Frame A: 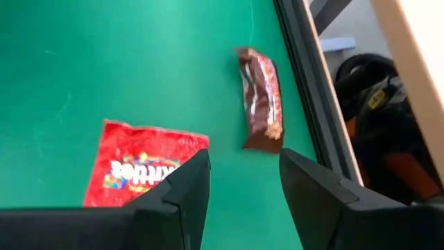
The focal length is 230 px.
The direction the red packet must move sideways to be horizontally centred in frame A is right.
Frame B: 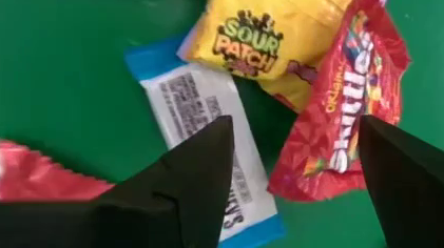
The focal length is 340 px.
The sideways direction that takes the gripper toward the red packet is right.
